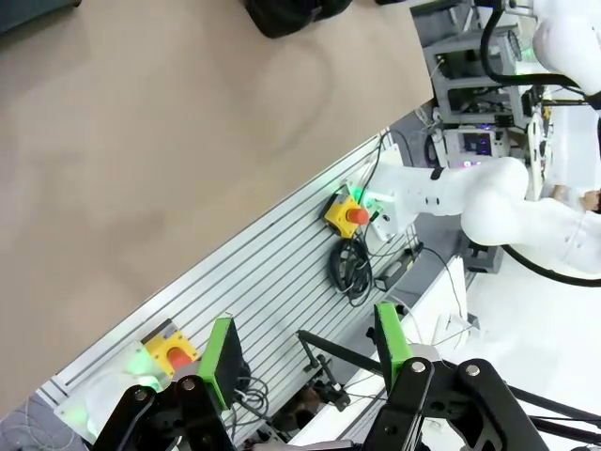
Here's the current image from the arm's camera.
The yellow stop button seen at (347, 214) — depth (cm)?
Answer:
About 77.9 centimeters
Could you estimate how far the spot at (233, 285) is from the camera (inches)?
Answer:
About 27.2 inches
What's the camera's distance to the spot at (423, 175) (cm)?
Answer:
About 77.0 centimeters
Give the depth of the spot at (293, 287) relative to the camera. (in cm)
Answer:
About 79.2 centimeters
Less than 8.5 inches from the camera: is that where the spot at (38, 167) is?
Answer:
No
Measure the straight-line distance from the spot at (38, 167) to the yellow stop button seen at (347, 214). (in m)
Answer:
About 0.626 meters
